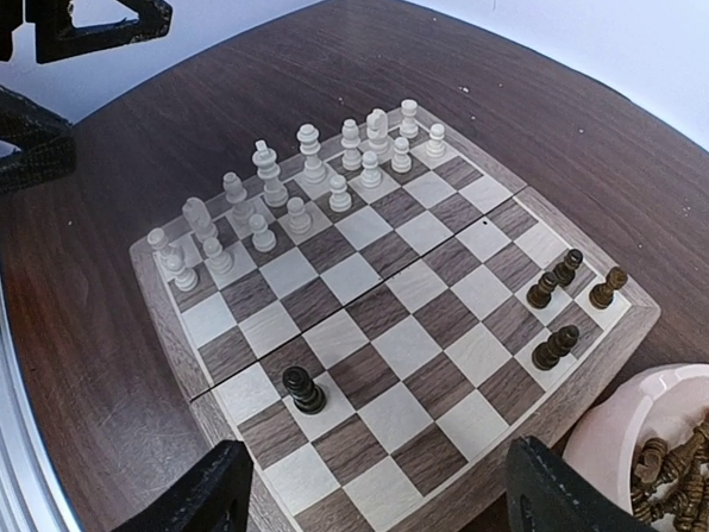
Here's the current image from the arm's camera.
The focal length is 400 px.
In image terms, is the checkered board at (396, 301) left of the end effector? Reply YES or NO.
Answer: NO
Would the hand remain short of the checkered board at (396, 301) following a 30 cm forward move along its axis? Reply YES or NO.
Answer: NO
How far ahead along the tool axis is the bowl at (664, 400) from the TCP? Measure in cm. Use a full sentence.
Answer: Along the gripper's pointing direction, the bowl at (664, 400) lies ahead of the fingertips by 7.5 cm.
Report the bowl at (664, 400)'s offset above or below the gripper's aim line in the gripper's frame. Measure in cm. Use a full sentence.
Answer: The gripper's vertical error to the bowl at (664, 400), expressed in its own frame, is 7.6 cm down.
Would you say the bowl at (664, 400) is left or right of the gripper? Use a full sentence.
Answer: In this image, the bowl at (664, 400) sits on the gripper's right.
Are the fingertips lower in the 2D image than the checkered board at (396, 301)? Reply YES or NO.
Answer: YES.
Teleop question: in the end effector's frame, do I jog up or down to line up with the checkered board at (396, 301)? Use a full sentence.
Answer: To aim directly at the checkered board at (396, 301), the end effector must shift, in its own frame, down.
